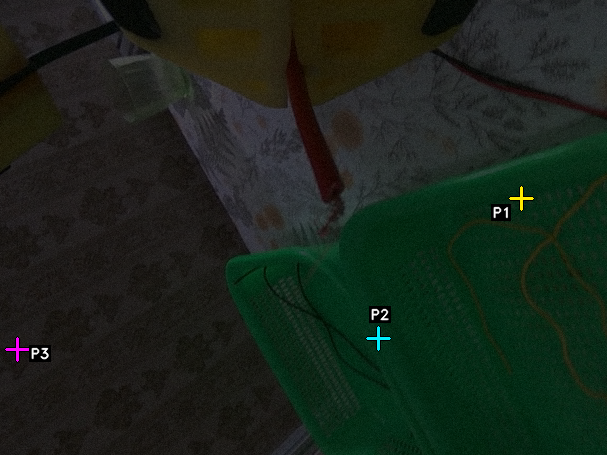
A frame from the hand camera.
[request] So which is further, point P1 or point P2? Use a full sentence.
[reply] As for point P1 and point P2, the farther away is point P2.
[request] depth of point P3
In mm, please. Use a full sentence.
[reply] In camera coordinates, point P3 has a depth of 555 mm.
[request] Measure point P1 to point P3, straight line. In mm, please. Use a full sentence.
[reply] Taking depth into account, point P1 and point P3 are 642 mm apart.
